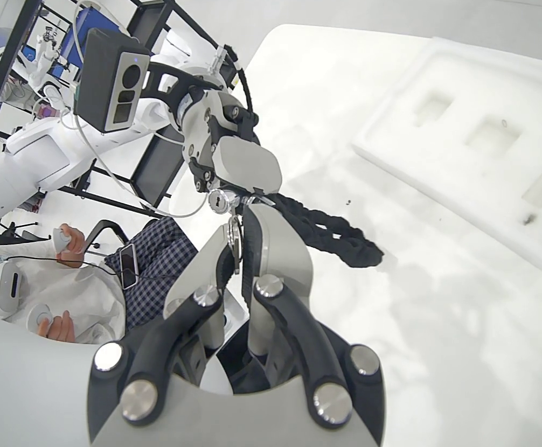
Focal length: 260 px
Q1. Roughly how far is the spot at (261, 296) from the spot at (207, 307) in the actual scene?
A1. 1.8 centimetres

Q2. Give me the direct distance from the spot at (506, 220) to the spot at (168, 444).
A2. 41.1 centimetres

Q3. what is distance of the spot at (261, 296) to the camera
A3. 8.4 centimetres

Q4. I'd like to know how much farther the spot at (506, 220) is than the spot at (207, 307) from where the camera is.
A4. 23.9 centimetres

